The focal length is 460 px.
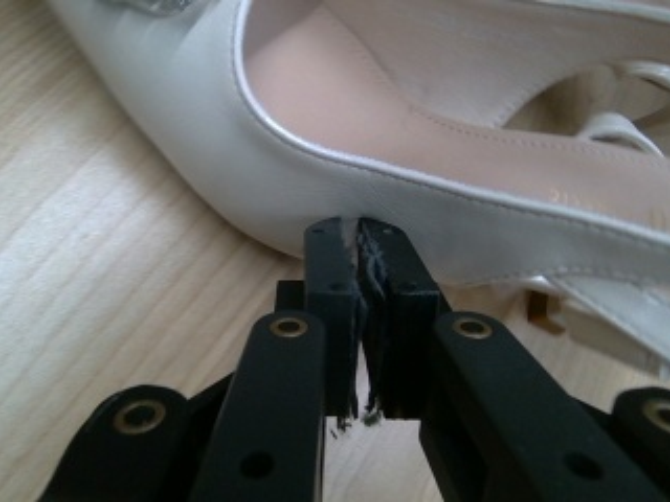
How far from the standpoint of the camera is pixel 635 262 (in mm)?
93

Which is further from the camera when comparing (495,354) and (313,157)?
(313,157)

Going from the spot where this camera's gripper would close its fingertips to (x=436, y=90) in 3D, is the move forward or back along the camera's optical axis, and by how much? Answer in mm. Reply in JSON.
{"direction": "forward", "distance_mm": 18}

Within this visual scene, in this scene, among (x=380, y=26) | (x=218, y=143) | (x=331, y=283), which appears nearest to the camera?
(x=331, y=283)

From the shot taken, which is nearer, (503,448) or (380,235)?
(503,448)

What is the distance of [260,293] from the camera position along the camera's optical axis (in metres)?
0.123

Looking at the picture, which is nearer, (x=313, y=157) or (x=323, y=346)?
(x=323, y=346)

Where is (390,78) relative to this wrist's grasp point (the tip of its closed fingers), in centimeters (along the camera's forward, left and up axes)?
(1.6, -1.3, 5.0)

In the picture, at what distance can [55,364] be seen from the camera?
9.7cm

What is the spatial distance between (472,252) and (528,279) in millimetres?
19

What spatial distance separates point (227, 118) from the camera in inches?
3.86

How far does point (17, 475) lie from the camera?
0.293 ft

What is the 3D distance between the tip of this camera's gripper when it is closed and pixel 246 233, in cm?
2.9

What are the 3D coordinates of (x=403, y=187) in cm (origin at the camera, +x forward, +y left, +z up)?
(8.6, -1.3, 1.2)

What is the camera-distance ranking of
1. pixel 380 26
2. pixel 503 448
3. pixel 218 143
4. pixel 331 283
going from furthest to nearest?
pixel 380 26
pixel 218 143
pixel 331 283
pixel 503 448

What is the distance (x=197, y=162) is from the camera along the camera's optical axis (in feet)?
0.349

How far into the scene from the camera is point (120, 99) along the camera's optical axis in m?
0.110

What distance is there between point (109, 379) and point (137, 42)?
0.250 feet

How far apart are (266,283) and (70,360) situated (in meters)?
0.051

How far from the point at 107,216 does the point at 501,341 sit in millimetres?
93

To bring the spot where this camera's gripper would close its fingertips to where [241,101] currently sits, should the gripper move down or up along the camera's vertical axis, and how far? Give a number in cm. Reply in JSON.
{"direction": "up", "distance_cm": 3.4}

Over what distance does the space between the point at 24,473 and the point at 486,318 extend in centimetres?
9.7

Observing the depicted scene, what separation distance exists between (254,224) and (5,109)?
6.6 centimetres

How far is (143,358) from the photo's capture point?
0.346 ft

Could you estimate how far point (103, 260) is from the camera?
10.6cm

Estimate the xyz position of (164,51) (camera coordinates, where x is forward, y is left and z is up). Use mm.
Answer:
(96, 37, 43)

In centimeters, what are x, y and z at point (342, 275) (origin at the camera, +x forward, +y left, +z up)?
(7.8, -0.1, -0.4)
